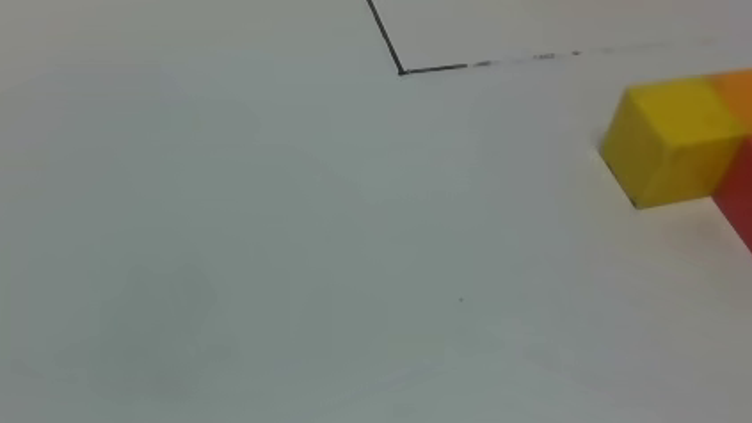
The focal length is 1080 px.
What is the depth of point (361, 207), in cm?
47.8
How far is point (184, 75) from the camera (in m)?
0.524
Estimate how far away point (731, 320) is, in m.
0.448
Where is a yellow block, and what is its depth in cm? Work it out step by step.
Pixel: (674, 135)
Edge pixels: (601, 153), (743, 129)
Size in pixels = √((743 - 601)² + (153 - 129)²) = 144 px
Real size ≈ 6.2 cm
Depth = focal length × real size / size in pixels = 1080 × 6.2 / 144 = 46.5 cm
